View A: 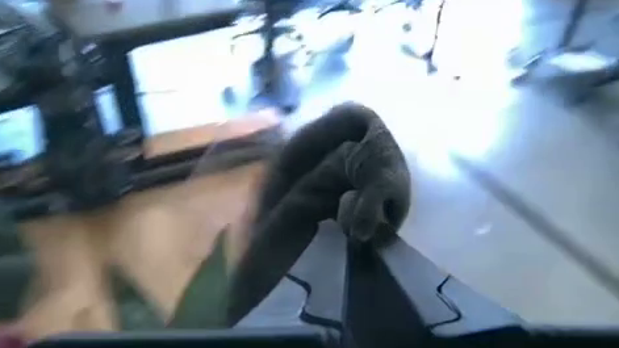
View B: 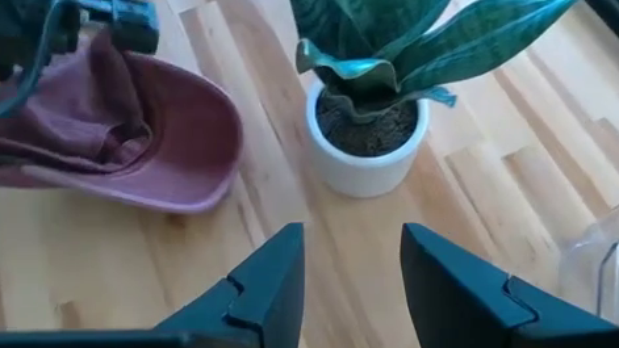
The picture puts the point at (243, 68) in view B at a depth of 0.44 m.
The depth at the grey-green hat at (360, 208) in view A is 0.10 m.
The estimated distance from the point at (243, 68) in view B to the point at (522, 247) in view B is 0.31 m.
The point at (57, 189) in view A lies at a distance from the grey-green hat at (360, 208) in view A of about 0.79 m.
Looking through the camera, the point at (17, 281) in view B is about 0.37 m away.
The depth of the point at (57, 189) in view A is 0.75 m.
